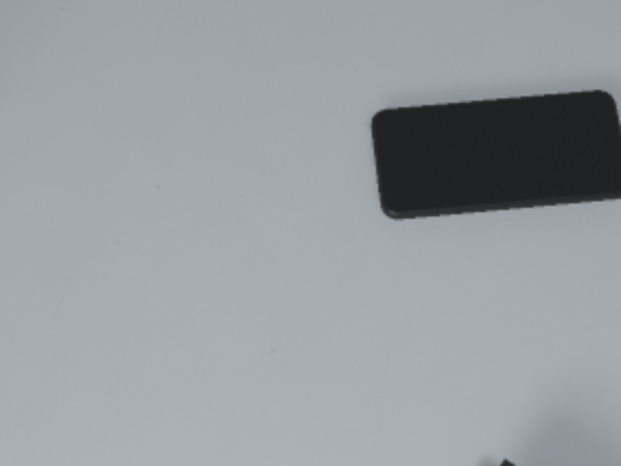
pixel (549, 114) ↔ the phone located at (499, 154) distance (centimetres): 3.9
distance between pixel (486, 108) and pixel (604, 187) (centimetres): 8.2
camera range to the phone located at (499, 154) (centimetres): 91.4
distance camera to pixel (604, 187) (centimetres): 90.4
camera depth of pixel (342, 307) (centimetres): 88.6
